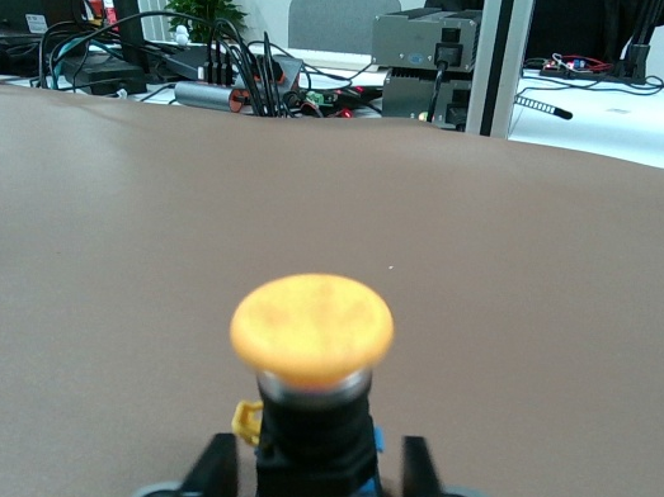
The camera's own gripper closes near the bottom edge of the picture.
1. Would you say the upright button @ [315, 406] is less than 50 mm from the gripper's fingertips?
no
